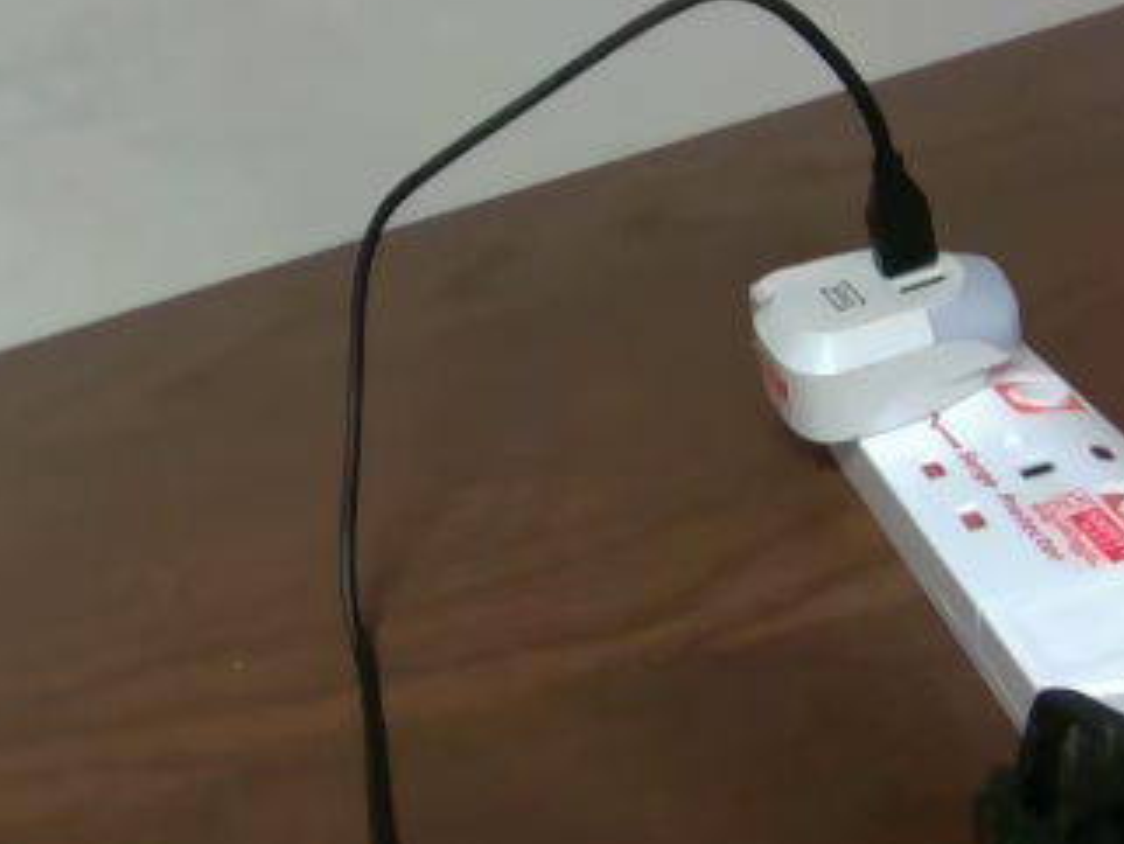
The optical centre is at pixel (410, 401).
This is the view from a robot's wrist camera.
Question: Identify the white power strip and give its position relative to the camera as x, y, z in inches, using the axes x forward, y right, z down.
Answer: 10.1, 6.2, 1.7

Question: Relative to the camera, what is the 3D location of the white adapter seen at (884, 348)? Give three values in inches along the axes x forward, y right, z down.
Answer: 12.3, 5.1, -0.6

